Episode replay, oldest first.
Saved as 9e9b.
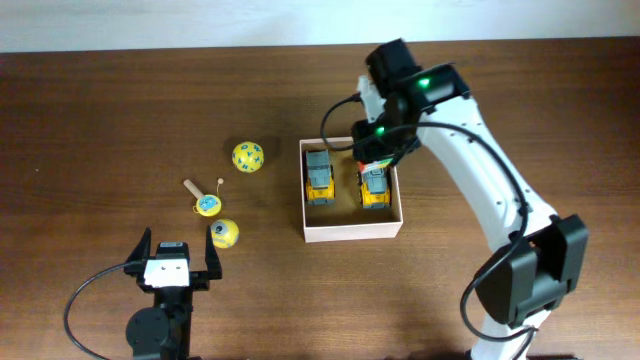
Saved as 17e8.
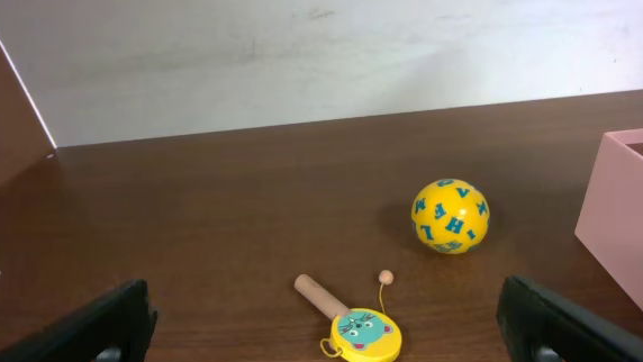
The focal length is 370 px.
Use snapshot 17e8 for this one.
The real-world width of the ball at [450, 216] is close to 6.4 centimeters.
